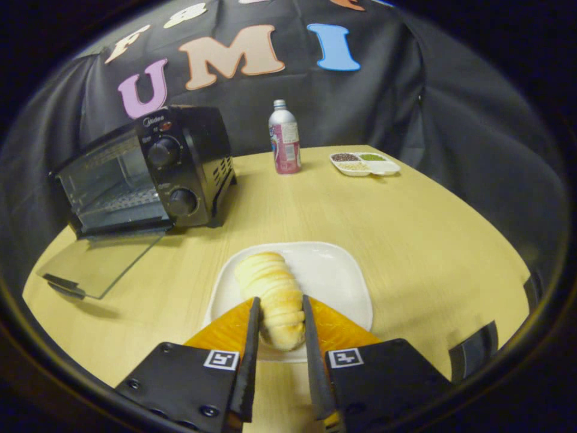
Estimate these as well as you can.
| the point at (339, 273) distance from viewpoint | 7.7 in |
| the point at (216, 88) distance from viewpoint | 21.0 in |
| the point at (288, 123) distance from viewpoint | 15.6 in |
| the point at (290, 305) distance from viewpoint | 4.9 in |
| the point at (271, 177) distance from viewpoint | 18.0 in |
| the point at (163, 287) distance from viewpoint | 7.6 in |
